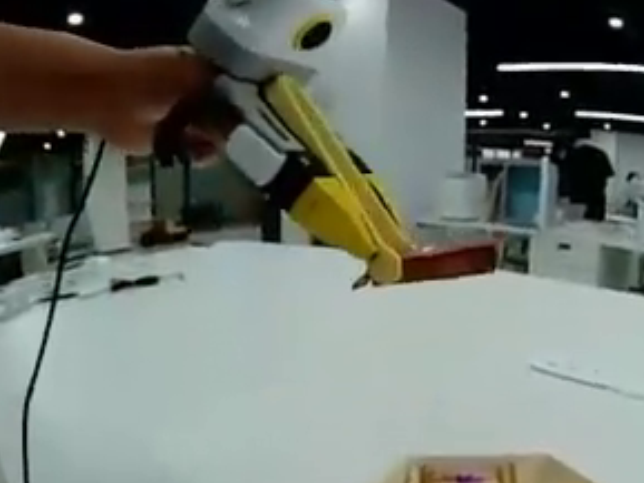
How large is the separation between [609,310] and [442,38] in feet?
10.00

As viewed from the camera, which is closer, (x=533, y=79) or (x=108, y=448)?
(x=108, y=448)

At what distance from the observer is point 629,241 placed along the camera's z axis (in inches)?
83.04

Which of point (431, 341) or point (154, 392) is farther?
point (431, 341)

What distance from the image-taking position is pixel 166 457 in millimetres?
391

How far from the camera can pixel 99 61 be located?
0.28m

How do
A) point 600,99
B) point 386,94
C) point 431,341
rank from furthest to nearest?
point 600,99, point 386,94, point 431,341

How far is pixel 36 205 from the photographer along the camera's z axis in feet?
18.23

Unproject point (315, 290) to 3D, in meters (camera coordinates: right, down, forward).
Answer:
(-0.015, 0.109, 1.054)

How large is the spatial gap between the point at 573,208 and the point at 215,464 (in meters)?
3.44

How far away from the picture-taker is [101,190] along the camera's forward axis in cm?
579.7

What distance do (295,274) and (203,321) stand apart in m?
0.42

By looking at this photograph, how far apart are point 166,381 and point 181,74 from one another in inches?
16.78

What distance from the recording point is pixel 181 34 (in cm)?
433.0

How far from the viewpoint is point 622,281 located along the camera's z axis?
2.44 metres

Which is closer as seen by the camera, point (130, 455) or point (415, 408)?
point (130, 455)

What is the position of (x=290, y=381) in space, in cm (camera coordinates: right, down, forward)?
(-4.0, 16.8, 55.4)

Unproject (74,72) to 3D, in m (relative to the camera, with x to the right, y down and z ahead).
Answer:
(-0.167, -0.122, 0.270)

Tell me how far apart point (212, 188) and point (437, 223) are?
3.73m

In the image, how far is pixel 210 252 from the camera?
1796 millimetres

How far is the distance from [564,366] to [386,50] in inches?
110.51

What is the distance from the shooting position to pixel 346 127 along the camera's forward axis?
10.492 feet

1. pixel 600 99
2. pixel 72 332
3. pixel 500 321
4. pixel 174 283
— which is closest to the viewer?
pixel 500 321
